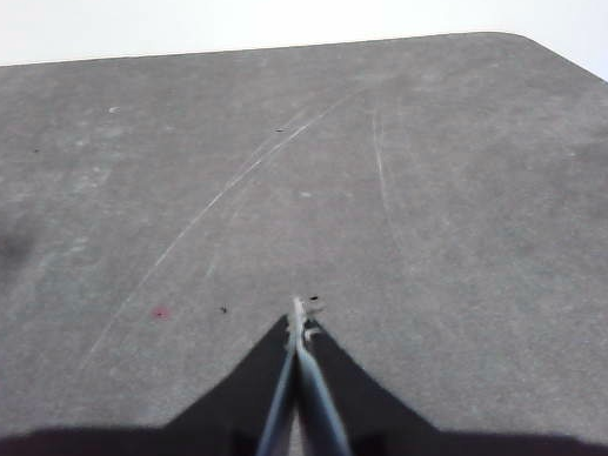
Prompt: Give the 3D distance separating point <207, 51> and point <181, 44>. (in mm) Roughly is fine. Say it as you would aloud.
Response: thirty-five millimetres

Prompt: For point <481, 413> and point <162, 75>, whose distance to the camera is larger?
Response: point <162, 75>

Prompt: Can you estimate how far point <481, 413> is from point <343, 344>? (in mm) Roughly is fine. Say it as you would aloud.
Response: seventy-three millimetres

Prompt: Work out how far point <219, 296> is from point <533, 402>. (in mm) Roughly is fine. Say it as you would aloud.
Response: one hundred seventy-two millimetres

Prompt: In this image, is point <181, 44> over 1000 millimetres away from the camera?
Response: no

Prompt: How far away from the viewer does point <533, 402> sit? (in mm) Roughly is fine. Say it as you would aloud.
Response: two hundred forty-five millimetres

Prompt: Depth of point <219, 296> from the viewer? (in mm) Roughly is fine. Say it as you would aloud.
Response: three hundred ten millimetres

